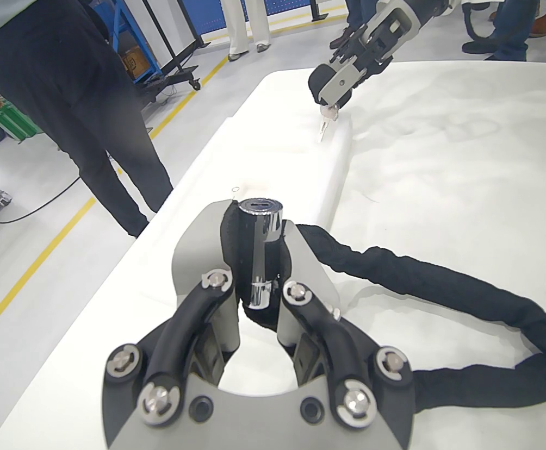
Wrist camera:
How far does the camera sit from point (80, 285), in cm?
about 122.0 cm
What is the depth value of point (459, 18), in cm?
about 179.5 cm
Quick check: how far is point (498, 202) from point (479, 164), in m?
about 0.060 m
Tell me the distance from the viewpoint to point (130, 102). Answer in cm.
about 78.1 cm
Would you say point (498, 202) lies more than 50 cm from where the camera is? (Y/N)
N
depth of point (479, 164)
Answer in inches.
about 12.2 in
